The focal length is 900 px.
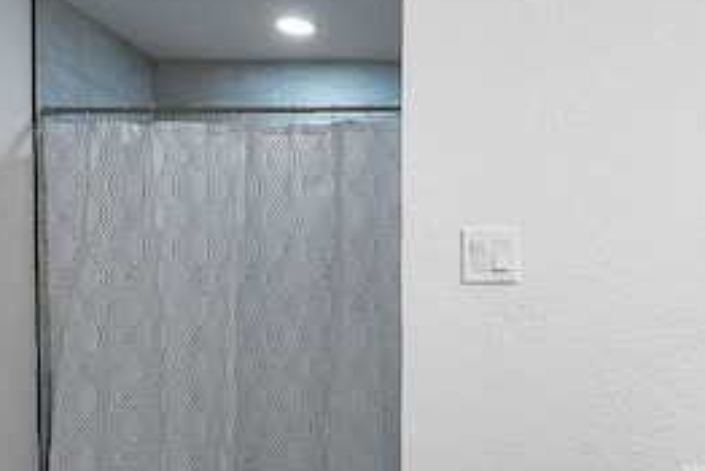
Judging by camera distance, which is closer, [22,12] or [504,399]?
[504,399]

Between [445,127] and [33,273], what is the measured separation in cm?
220

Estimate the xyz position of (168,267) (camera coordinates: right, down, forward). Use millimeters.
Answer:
(-617, 126, 3374)

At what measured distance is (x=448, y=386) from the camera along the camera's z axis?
5.95ft

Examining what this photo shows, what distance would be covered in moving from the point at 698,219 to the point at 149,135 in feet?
7.18

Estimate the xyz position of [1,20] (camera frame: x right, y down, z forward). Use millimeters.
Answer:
(-1149, -705, 3543)

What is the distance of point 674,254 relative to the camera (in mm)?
1748

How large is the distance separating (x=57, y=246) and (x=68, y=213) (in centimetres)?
12

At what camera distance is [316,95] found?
4662 millimetres

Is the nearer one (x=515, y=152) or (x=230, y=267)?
(x=515, y=152)

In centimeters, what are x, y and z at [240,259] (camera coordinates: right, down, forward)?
(-37, 9, 331)

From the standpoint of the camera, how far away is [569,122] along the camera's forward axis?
1.82 meters

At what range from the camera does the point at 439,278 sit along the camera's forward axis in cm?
184

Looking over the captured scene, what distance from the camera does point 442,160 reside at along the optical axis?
1.86 meters

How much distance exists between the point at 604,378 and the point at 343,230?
1607 millimetres

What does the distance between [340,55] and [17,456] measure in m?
2.28

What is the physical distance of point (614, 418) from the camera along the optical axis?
5.71ft

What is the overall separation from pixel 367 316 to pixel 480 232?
141 cm

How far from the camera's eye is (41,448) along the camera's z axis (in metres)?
3.54

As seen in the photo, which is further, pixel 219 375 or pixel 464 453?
pixel 219 375

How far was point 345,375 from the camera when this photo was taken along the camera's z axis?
125 inches
